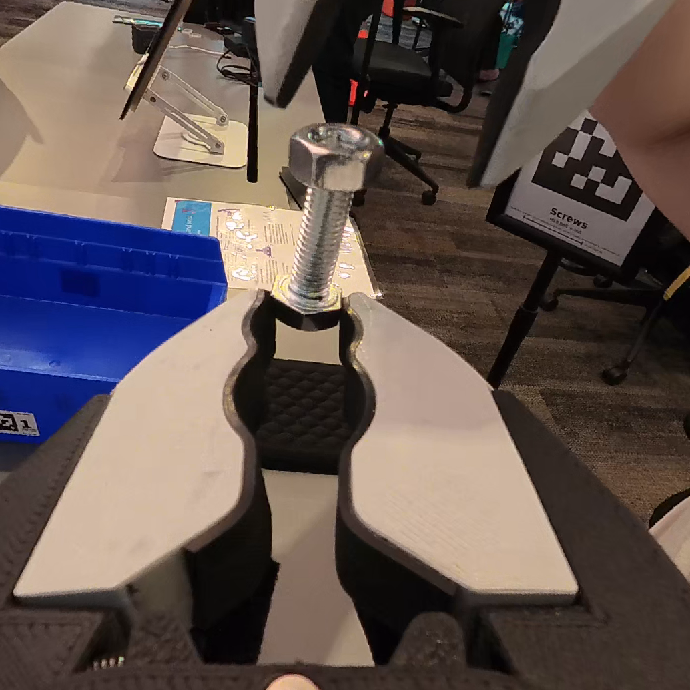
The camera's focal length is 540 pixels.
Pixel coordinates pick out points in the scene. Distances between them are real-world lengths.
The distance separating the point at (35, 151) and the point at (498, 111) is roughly 38.4 in.
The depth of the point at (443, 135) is 135.3 in.
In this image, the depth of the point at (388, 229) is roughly 92.8 in.
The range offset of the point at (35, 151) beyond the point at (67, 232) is 13.7 in.
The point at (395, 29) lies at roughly 103.1 in from the camera.
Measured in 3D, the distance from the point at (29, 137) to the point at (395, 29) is 87.9 in.
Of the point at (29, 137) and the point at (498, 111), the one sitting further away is the point at (29, 137).
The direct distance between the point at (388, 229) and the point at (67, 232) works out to 76.3 in.
